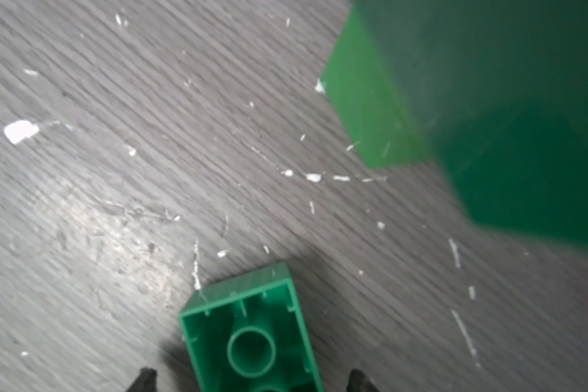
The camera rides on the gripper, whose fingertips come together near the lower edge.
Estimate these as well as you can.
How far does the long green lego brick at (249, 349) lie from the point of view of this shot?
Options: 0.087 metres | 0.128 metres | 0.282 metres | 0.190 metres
0.087 metres
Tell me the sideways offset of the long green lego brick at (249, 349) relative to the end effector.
Left by 0.003 metres
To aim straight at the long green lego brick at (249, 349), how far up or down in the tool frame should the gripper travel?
Up by 0.016 metres
